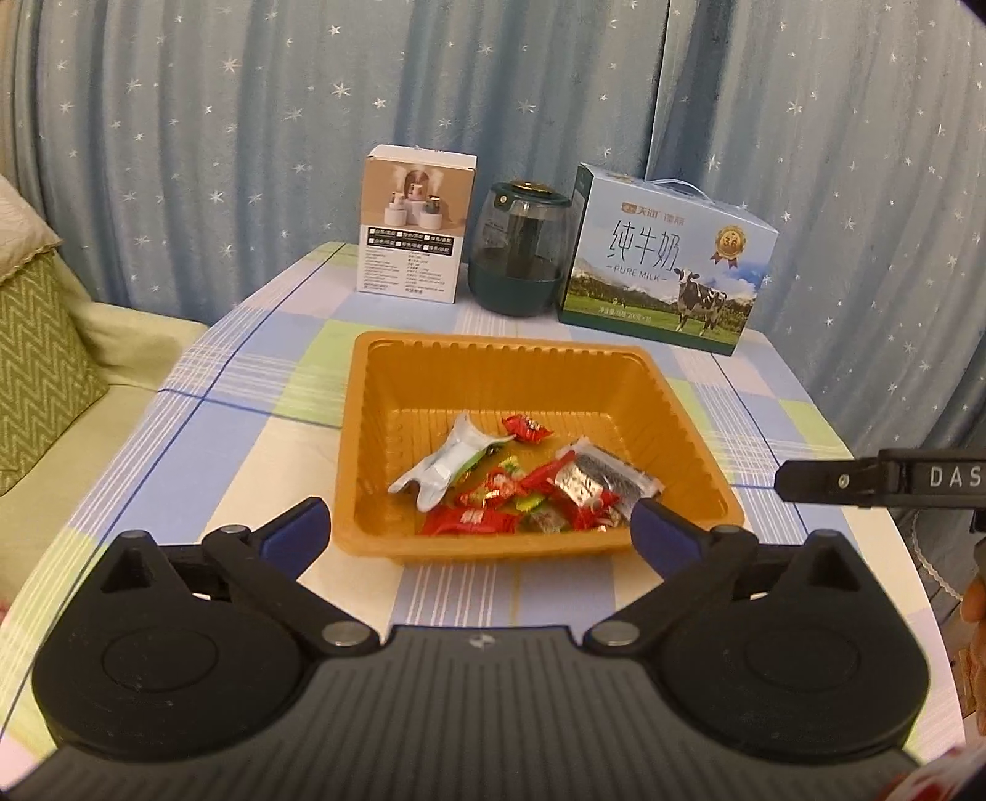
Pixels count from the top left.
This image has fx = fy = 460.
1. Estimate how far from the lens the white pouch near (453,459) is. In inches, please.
It's 13 in away.
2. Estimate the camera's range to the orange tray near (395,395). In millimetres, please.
About 401 mm from the camera.
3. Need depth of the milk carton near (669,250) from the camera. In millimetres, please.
Roughly 536 mm.
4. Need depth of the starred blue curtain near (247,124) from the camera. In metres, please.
Approximately 0.66 m.
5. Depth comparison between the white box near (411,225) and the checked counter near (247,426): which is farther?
The white box is further.
